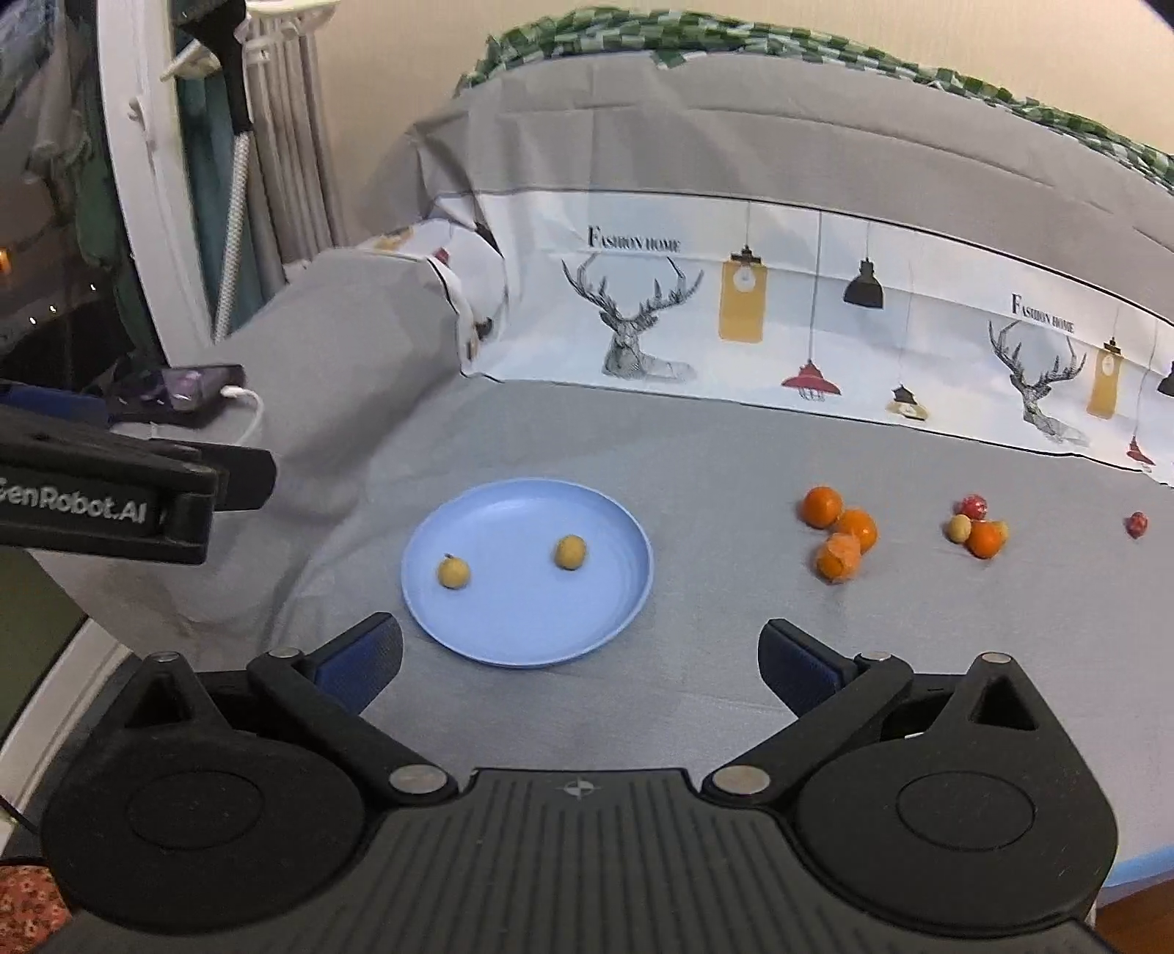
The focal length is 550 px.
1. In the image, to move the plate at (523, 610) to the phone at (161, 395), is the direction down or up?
Up
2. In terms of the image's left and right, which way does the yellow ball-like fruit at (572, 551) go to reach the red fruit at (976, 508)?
Right
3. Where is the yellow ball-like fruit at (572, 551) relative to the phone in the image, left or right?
Right
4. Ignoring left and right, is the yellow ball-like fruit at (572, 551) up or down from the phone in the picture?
Down
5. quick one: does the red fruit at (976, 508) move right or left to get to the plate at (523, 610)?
Left
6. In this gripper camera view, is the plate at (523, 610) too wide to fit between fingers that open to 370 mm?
No
